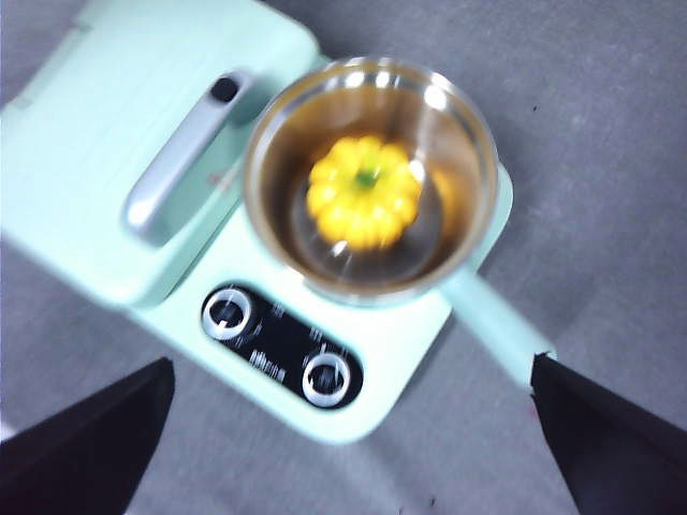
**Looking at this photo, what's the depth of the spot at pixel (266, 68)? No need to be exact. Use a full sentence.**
In this image, the depth of the spot at pixel (266, 68) is roughly 35 cm.

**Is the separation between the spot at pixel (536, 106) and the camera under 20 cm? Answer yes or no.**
No

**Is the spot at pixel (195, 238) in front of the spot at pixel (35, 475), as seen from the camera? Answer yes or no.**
No

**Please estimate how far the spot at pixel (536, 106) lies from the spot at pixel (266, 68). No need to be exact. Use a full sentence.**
The spot at pixel (536, 106) and the spot at pixel (266, 68) sit about 25 cm from each other.

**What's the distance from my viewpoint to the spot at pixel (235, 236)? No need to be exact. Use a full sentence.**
The spot at pixel (235, 236) sits 37 cm from the camera.

